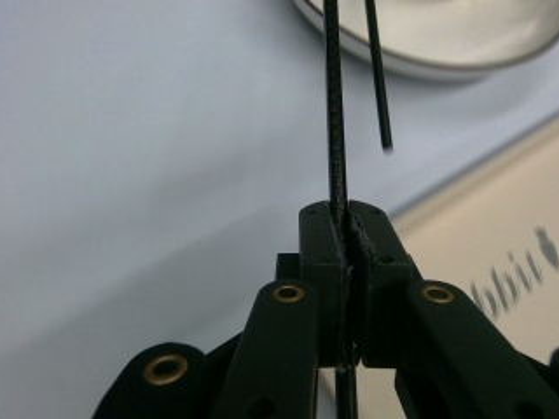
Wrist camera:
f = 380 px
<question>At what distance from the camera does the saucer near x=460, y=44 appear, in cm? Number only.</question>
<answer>22.4</answer>
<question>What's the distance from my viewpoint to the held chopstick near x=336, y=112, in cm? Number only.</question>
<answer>10.5</answer>
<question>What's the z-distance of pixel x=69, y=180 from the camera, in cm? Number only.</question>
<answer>17.7</answer>
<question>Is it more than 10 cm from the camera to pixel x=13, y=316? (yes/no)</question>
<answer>yes</answer>
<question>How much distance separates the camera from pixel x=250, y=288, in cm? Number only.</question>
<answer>16.2</answer>
